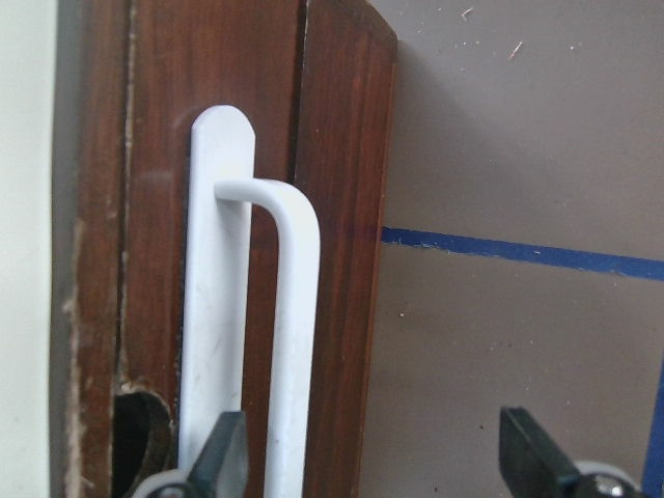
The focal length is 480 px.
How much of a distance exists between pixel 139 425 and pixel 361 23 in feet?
0.649

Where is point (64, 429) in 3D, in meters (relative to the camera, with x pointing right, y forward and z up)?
(-0.064, 0.114, -0.042)

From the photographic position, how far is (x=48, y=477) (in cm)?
11.5

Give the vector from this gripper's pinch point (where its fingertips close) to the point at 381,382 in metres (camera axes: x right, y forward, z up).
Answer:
(0.018, 0.141, -0.025)

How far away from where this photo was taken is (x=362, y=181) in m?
0.257

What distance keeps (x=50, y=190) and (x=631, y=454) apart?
0.279 meters

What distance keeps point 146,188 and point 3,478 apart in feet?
0.243

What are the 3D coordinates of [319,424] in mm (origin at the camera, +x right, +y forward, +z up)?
(-7, 243, -88)

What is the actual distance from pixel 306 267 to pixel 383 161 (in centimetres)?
15.7

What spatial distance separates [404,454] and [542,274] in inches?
5.44

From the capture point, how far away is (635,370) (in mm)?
240

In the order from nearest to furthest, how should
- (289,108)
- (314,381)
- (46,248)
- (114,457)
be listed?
(46,248)
(114,457)
(289,108)
(314,381)

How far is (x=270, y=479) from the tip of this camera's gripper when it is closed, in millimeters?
37

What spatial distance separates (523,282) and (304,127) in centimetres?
14.9

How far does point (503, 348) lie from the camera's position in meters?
0.267

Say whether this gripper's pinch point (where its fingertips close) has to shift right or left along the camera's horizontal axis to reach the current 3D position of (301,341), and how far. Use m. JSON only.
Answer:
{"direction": "left", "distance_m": 0.022}

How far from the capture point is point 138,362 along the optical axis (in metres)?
0.130

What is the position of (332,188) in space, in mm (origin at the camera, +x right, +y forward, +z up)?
(0, 225, 29)

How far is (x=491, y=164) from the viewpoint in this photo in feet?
0.869

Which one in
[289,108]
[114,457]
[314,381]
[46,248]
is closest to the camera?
[46,248]

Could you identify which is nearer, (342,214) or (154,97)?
(154,97)

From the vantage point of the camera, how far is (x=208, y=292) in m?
0.146

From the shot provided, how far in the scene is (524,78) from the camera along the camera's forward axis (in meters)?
0.255

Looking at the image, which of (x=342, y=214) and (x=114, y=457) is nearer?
(x=114, y=457)

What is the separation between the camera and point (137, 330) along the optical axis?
12.8 cm

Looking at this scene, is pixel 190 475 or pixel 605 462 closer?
pixel 190 475

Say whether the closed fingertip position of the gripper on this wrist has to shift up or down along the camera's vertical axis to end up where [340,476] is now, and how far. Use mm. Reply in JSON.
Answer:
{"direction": "down", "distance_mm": 74}
